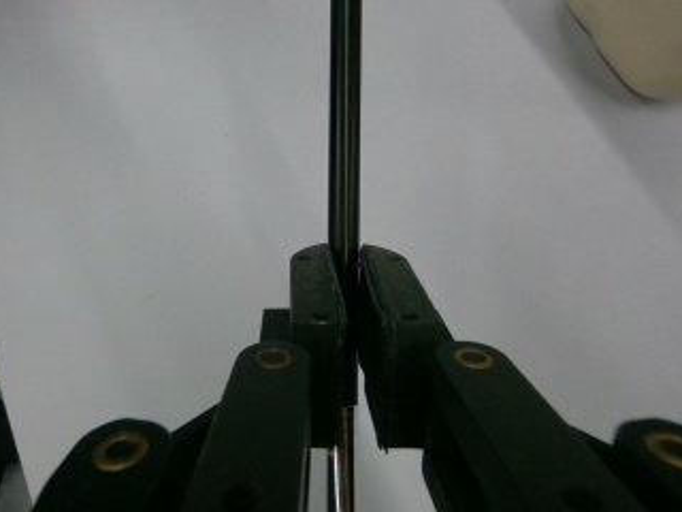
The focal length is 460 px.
Need depth of the thin dark rod @ (344, 129) from the camera. A rough figure will do. Write numbers in words.
nine centimetres

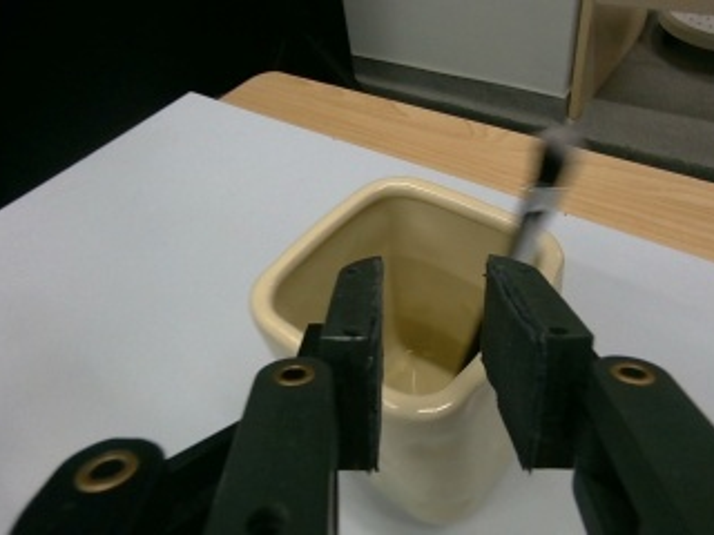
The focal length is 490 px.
Need depth of the surface at (1, 297) from the camera. A rough figure will do. Write numbers in words.
thirty-five centimetres

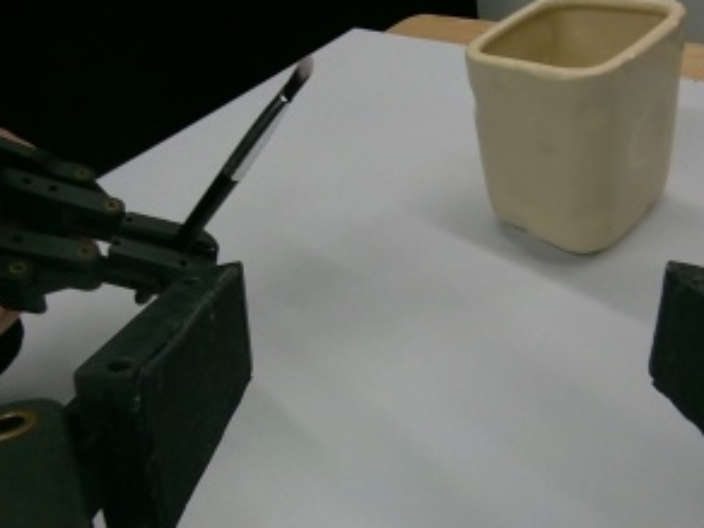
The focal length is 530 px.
Need depth of the cup @ (579, 114) from the camera. A rough figure will do. Write numbers in words.
twenty-one centimetres

